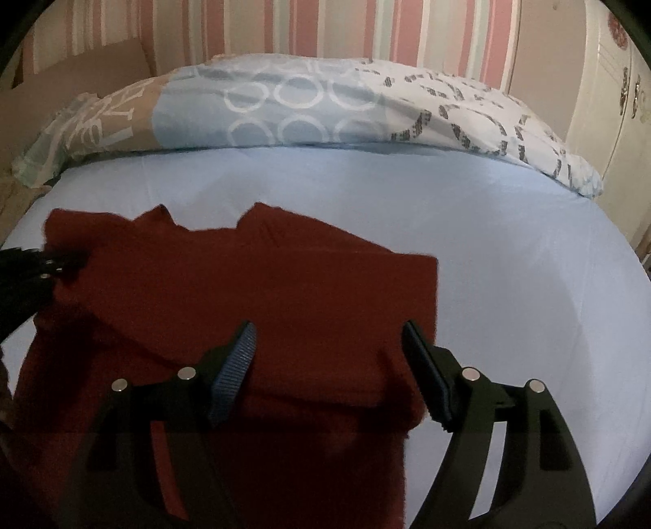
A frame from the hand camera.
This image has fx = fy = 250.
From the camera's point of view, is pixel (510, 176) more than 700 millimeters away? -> No.
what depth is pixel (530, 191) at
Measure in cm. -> Around 35.3 centimeters.
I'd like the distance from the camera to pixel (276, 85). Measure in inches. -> Around 14.9 inches.
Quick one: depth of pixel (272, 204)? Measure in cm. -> Around 30.0 centimeters.
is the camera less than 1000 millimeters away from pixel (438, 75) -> Yes.
